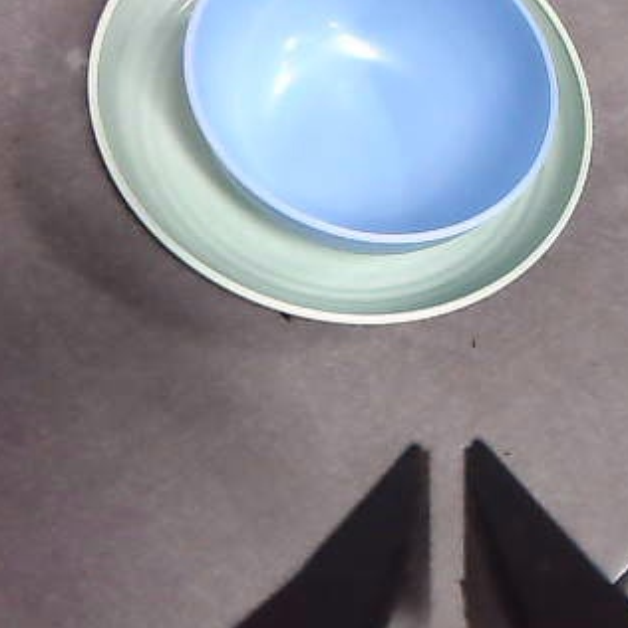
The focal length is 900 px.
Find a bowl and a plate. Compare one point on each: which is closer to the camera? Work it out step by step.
Bowl: at (368, 78), depth ≈ 38.8 cm
Plate: at (175, 183), depth ≈ 34.8 cm
Compare the depths: 34.8 < 38.8
Closer: plate
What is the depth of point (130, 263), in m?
0.338
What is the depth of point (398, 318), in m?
0.336
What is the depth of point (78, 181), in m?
0.347
